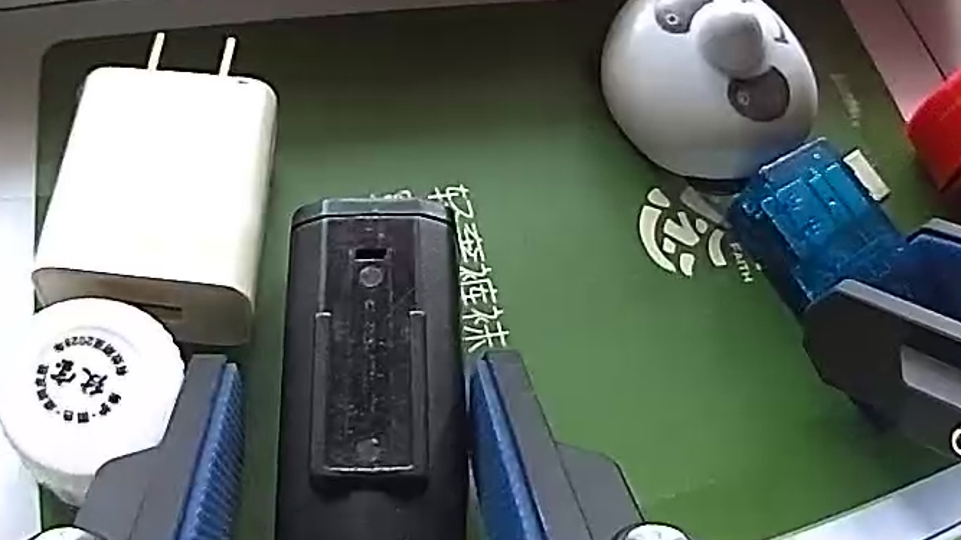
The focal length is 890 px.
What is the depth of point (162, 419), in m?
0.11
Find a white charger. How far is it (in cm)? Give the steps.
Position in the image: (160, 190)
Endpoints: (59, 172), (267, 198)
Size in the image = sqrt((267 - 59)^2 + (198 - 172)^2) = 210 px
Physical size ≈ 3.2 cm
Distance from the camera = focal length * physical size / size in the image = 890 * 3.2 / 210 = 13.6 cm
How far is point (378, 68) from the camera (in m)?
0.17
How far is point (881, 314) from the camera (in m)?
0.12
